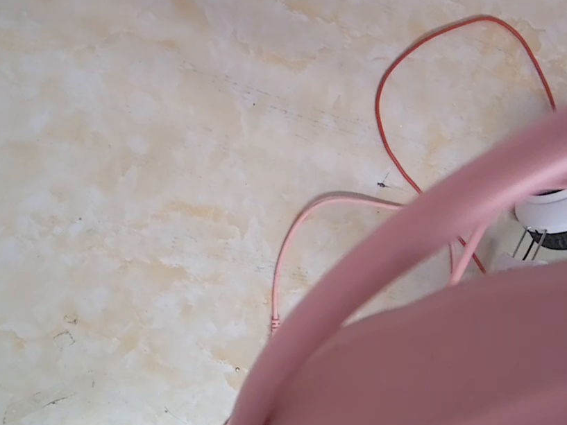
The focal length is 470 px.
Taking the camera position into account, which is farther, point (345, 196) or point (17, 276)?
point (345, 196)

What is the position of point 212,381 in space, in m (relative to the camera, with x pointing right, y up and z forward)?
(-0.061, -0.133, 0.390)

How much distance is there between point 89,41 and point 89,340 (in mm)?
225

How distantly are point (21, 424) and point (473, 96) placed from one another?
19.51 inches

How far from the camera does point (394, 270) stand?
2.56 inches

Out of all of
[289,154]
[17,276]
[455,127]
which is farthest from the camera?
[455,127]

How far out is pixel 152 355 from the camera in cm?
37.3

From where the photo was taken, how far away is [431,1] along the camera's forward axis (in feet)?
1.581

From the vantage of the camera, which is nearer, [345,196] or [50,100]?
[50,100]

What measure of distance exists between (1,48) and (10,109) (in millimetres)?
45

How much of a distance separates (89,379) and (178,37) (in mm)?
273

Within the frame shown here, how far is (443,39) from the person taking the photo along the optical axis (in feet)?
1.592

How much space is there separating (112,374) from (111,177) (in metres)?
0.149

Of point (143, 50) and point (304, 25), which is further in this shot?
point (304, 25)

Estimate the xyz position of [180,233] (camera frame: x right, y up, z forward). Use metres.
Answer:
(-0.088, -0.016, 0.385)

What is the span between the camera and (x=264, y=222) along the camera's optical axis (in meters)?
0.411

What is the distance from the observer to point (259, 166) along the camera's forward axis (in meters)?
0.412

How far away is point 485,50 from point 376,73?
0.131m

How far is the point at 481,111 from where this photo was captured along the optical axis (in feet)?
1.634

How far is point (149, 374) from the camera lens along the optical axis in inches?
14.63

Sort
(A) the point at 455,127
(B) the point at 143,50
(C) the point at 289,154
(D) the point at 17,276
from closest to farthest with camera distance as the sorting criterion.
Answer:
(D) the point at 17,276, (B) the point at 143,50, (C) the point at 289,154, (A) the point at 455,127

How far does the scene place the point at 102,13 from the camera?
36.8 centimetres

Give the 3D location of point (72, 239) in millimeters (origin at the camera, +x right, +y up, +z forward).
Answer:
(-168, -20, 354)
